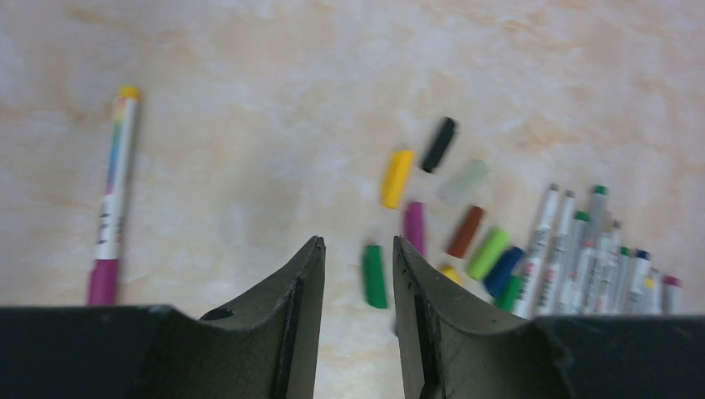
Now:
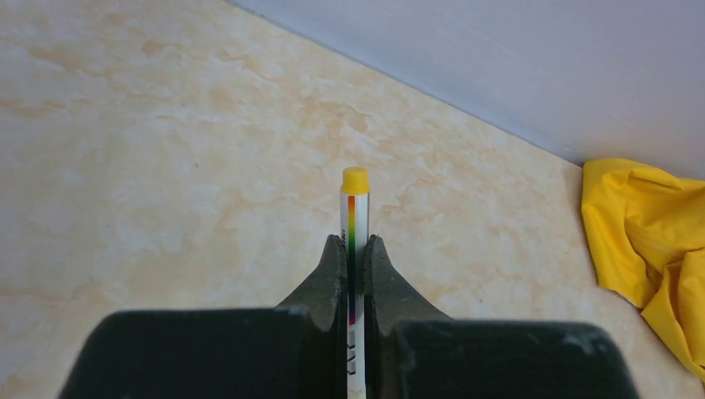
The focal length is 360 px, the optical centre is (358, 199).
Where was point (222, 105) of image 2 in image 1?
out of view
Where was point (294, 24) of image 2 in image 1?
out of view
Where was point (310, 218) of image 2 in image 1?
[418, 15]
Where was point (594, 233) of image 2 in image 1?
out of view
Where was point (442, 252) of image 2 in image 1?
[570, 94]
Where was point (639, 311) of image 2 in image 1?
out of view
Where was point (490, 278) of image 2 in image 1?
[622, 140]
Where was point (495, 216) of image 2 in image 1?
[650, 68]
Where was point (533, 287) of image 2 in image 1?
[676, 164]
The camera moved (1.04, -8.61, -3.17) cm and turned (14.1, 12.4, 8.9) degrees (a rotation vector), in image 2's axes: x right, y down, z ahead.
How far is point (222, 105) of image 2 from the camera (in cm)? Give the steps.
Same point in image 1: out of view, so can't triangulate
Depth by eye: about 32.8 cm
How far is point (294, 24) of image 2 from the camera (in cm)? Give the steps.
Same point in image 1: out of view, so can't triangulate
Depth by eye: about 40.1 cm
